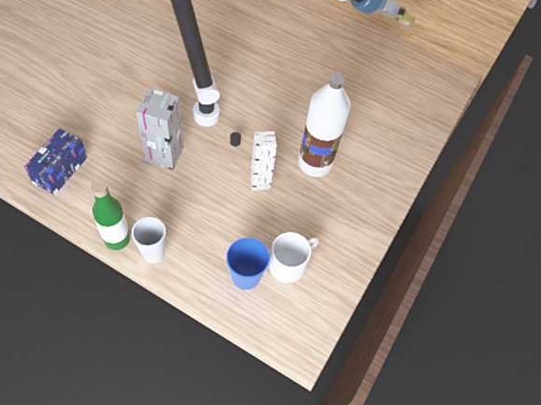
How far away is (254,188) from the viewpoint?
4.588 ft

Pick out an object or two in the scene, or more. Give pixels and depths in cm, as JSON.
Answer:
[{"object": "cup", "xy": [247, 262], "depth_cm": 130.1}, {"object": "box", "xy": [161, 128], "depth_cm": 127.7}]

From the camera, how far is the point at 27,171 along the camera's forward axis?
1316 millimetres

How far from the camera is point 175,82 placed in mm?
1555

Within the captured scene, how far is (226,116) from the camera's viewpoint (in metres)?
1.512

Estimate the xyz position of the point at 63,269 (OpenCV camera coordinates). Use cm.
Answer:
(-74.2, 23.9, 206.6)

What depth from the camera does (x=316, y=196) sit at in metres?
1.411

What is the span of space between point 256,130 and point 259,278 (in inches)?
17.53

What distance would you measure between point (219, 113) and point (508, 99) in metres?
0.738

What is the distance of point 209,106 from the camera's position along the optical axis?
1443 millimetres

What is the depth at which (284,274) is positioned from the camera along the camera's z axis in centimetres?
126.1

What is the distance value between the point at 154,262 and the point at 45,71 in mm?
642

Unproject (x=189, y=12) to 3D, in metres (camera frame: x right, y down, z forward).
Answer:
(-0.164, -0.385, 1.167)

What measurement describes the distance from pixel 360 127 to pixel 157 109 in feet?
1.822

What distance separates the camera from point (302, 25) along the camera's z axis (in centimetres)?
169.8
